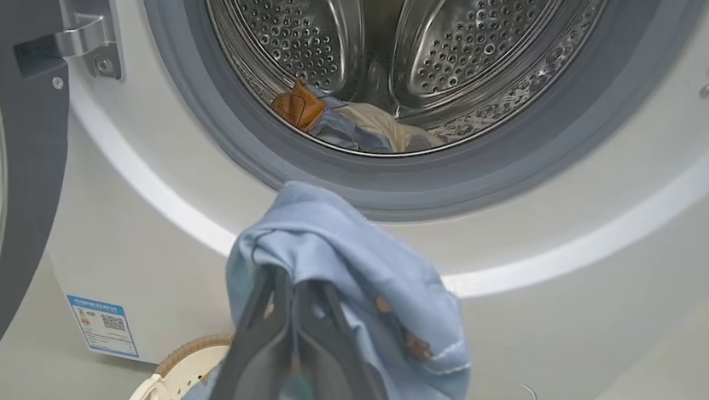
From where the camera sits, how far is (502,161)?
0.32m

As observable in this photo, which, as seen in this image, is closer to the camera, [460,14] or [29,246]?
[29,246]

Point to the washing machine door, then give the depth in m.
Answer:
(34, 169), 0.217 m

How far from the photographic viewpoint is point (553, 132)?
0.30 metres

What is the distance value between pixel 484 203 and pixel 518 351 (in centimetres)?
17.6

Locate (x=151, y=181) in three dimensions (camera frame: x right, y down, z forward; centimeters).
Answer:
(-16.1, -1.4, 31.3)

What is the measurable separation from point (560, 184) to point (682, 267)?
120 mm

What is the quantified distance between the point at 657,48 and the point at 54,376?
639 millimetres

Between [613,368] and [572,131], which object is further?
[613,368]

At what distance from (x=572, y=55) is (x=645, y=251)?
0.499ft

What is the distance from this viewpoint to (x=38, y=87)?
0.672 ft

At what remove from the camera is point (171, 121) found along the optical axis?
0.29 m

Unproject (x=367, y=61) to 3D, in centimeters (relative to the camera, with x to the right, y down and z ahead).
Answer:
(1.7, -18.5, 56.5)

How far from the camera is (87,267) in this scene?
0.36 metres

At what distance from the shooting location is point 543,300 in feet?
1.23

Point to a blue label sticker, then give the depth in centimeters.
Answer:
[103,325], 41.8 centimeters

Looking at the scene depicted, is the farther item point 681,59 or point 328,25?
point 328,25

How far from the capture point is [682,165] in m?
0.31

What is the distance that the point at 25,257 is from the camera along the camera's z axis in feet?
0.75
